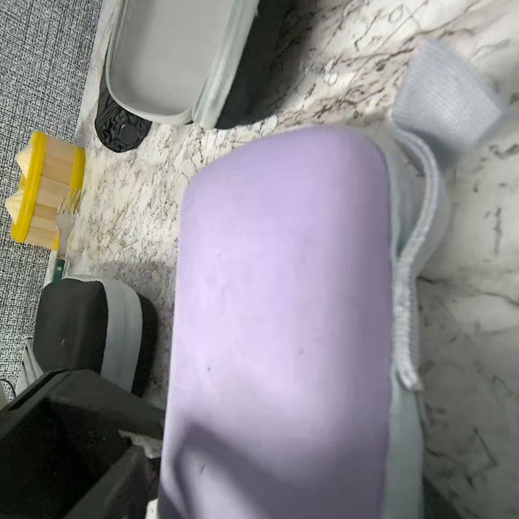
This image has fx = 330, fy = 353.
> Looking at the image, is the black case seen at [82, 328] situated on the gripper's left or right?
left
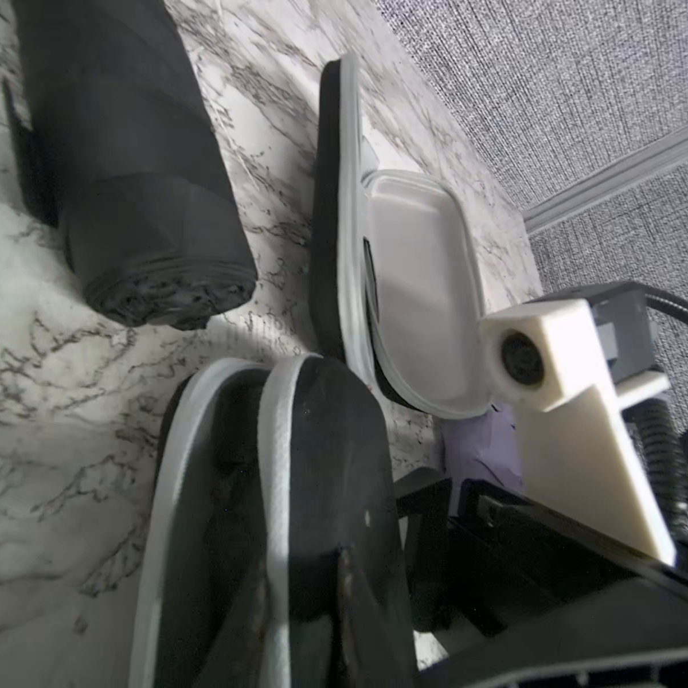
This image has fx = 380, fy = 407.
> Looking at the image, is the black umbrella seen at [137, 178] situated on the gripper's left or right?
left
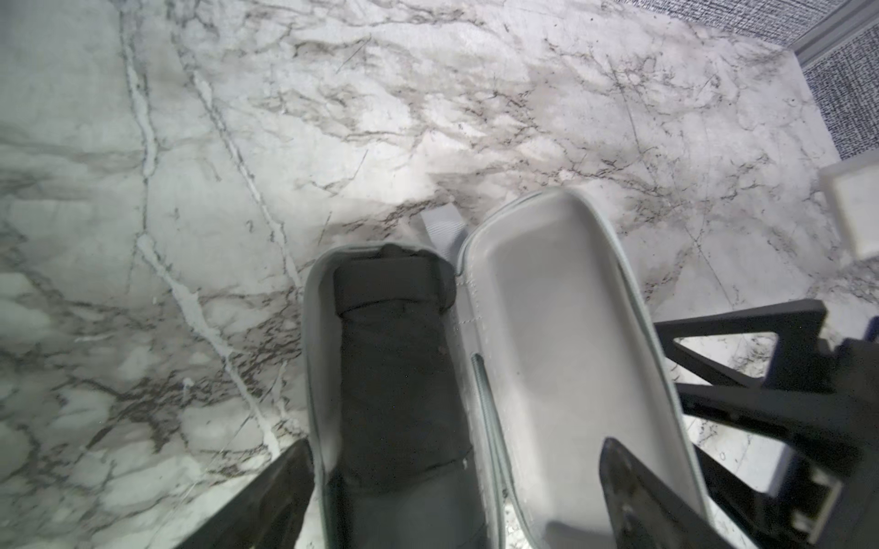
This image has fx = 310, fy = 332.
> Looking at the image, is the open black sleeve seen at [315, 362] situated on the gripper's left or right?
left
